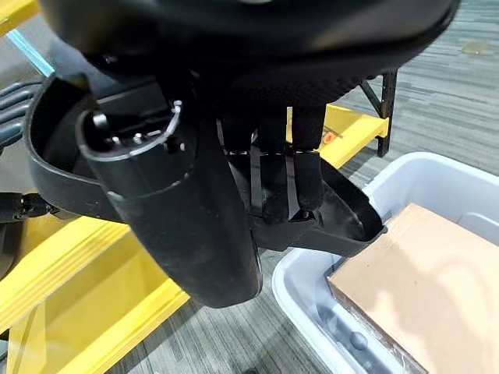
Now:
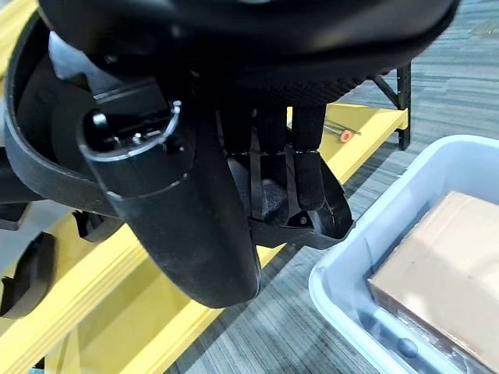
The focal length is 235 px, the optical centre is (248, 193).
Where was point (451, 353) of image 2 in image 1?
[392, 349]
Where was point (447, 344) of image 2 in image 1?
[389, 341]
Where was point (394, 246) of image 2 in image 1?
hidden
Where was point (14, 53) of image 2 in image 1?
moved
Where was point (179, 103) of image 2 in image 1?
on the gripper
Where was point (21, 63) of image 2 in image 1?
moved
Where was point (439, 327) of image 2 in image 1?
[383, 326]
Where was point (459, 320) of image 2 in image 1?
[401, 320]
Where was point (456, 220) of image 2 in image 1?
[412, 230]
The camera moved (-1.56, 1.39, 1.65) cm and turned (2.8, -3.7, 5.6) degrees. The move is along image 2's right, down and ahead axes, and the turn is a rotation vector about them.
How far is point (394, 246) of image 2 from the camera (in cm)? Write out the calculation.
Match in image 1: hidden, so can't triangulate
Depth ≈ 45.2 cm
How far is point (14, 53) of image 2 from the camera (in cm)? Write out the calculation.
Match in image 1: it moved, so can't triangulate
Depth ≈ 9.3 cm
